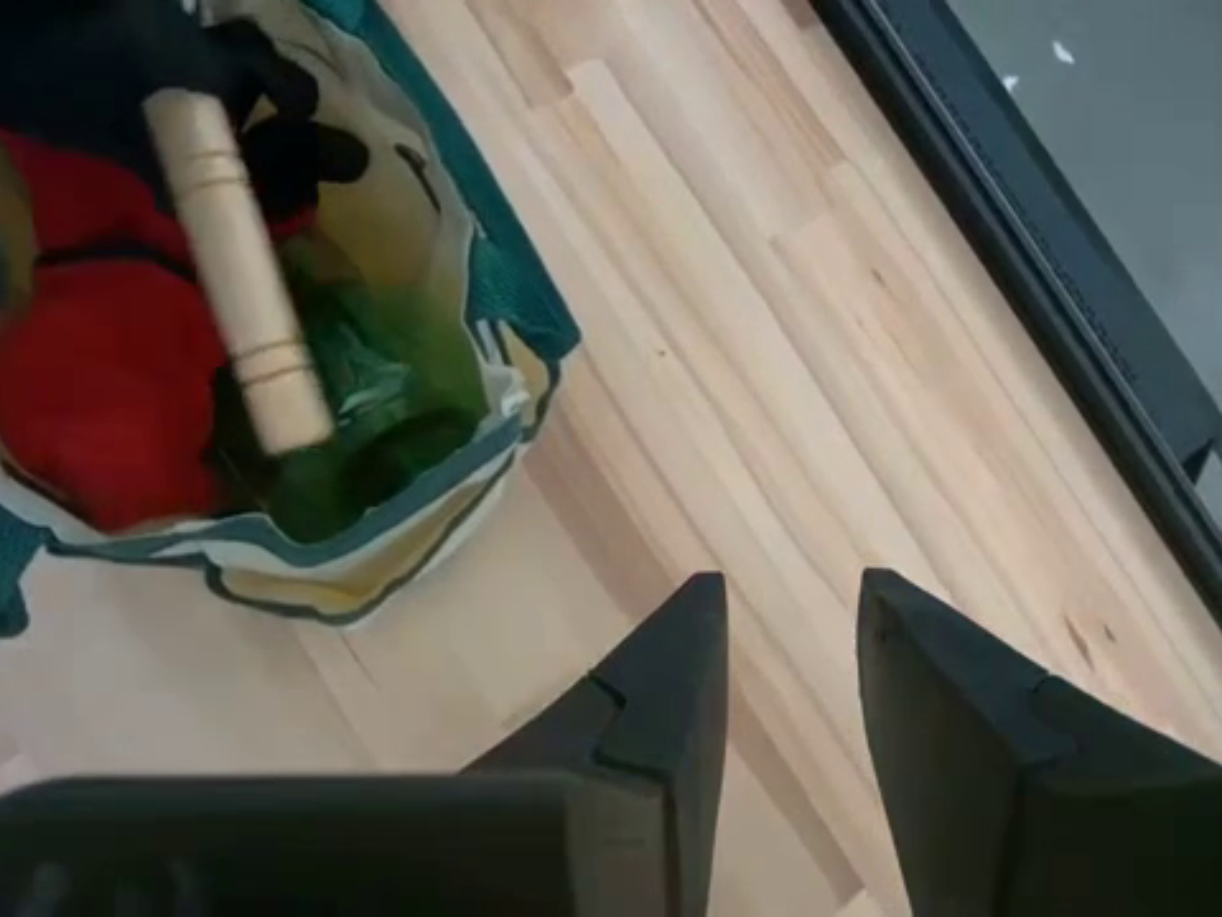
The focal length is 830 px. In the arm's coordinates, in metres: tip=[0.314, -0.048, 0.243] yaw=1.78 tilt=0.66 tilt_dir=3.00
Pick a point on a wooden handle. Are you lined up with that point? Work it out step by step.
Wooden handle: at (192, 131)
Going straight down, the gripper lands at: (590, 654)
Offset right in the image ~ -0.125 m
Offset up in the image ~ 0.128 m
Image right, in the arm's axes = (cos(yaw), sin(yaw)) = (cos(1.78), sin(1.78)) = (-0.208, 0.978)
Image up, in the arm's axes = (-sin(yaw), cos(yaw)) = (-0.978, -0.208)
Move = offset right * image right + offset up * image up = -0.125 * (-0.208, 0.978) + 0.128 * (-0.978, -0.208) = (-0.099, -0.149) m
Target = tip + move = (0.314, -0.048) + (-0.099, -0.149) = (0.215, -0.197) m
Distance to move = sqrt((-0.099)**2 + (-0.149)**2) = 0.179 m
Lined up (within 0.02 m)? 0.179 >= 0.02, so no
